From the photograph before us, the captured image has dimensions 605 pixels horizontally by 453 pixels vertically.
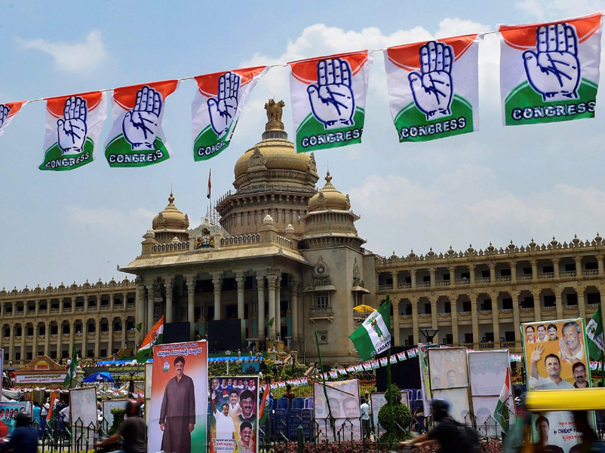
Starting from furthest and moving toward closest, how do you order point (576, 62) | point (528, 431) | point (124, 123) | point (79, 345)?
point (79, 345) > point (124, 123) > point (576, 62) > point (528, 431)

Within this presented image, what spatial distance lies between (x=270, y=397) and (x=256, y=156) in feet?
145

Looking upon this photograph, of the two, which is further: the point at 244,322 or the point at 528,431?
the point at 244,322

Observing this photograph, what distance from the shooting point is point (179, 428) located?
42.4ft

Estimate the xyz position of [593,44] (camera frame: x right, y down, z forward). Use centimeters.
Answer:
(485, -302, 1267)

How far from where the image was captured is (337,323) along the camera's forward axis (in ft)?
165

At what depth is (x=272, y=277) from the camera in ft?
161

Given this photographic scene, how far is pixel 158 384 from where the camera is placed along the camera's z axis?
43.5 feet

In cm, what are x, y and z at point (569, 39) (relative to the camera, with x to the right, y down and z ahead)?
(450, -315, 1279)

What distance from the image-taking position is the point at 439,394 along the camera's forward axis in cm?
1546

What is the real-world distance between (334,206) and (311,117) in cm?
4022

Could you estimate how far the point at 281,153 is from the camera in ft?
205

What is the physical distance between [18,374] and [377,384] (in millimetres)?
21206

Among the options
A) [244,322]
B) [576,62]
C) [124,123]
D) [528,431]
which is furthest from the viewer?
[244,322]

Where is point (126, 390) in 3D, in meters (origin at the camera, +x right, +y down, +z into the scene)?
(-7.48, 6.94, 30.68)

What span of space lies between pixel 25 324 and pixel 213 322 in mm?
33526

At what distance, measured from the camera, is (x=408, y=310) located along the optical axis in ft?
189

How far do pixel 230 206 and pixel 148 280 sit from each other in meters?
12.3

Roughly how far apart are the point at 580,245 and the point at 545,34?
144 feet

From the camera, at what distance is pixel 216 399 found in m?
13.0

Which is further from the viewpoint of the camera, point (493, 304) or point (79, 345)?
point (79, 345)

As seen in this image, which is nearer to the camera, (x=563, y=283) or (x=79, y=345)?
(x=563, y=283)

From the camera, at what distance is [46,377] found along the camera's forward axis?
35062mm
